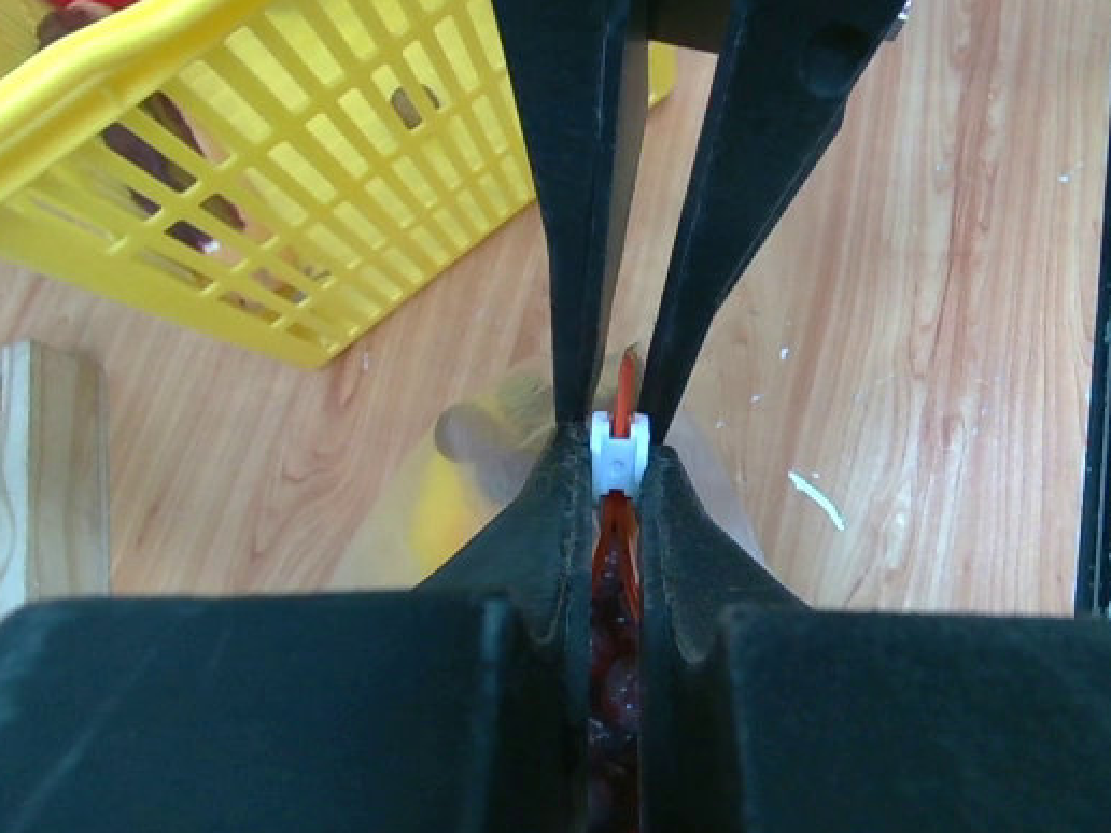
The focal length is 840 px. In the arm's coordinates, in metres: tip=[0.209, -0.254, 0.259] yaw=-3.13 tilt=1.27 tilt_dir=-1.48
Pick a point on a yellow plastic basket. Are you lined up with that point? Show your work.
Yellow plastic basket: pixel (343, 3)
Where the gripper would land if lowered straight down: (741, 599)
Gap right in the picture ~ -0.104 m
Gap up in the picture ~ 0.162 m
Picture right, in the arm's axes = (cos(yaw), sin(yaw)) = (cos(-3.13), sin(-3.13)) = (-1.000, -0.012)
Picture up, in the arm's axes = (-sin(yaw), cos(yaw)) = (0.012, -1.000)
Move = gap right * picture right + gap up * picture up = -0.104 * (-1.000, -0.012) + 0.162 * (0.012, -1.000) = (0.106, -0.161) m
Target = tip + move = (0.209, -0.254) + (0.106, -0.161) = (0.315, -0.415) m
Distance to move = sqrt(0.106**2 + (-0.161)**2) = 0.193 m
Lined up (within 0.02 m)? 0.193 >= 0.02, so no
